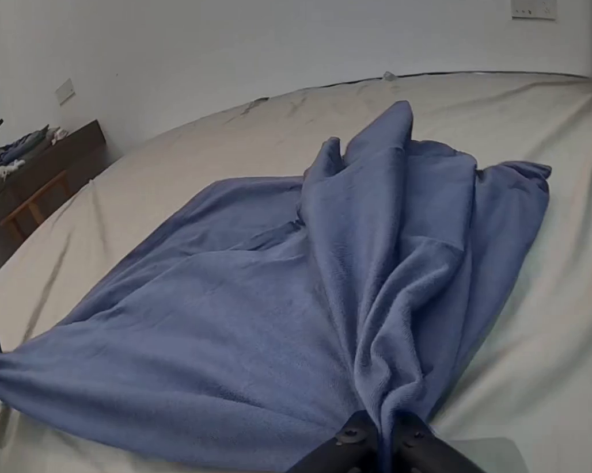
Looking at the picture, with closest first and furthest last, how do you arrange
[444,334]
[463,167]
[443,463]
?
[443,463]
[444,334]
[463,167]

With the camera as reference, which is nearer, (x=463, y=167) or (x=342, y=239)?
(x=342, y=239)

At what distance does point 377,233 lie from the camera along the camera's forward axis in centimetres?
17.7

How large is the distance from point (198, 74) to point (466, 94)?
3.592ft

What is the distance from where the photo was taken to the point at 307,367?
0.156 meters

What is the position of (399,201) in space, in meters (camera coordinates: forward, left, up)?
(0.194, -0.063, 0.022)

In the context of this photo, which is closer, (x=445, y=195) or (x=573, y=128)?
(x=445, y=195)

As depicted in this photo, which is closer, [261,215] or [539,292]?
[539,292]

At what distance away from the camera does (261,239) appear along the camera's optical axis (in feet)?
0.867

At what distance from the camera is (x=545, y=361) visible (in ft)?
0.404

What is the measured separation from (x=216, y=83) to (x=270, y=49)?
273 millimetres

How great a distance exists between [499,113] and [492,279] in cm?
46.2

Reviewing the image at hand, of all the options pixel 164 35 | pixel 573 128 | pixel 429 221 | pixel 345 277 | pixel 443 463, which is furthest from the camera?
pixel 164 35

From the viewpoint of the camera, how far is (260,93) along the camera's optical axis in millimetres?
1275

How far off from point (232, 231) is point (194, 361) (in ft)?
0.446

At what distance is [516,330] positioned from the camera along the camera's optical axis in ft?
0.477

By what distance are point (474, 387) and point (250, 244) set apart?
0.632 ft

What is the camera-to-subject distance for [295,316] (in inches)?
7.21

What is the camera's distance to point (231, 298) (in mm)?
212

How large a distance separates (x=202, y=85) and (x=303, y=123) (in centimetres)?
84.5

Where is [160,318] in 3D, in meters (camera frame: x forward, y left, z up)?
(0.219, 0.099, -0.054)

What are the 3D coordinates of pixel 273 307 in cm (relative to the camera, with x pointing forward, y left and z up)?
(19.5, 1.4, -4.2)

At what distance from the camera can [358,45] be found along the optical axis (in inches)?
41.87
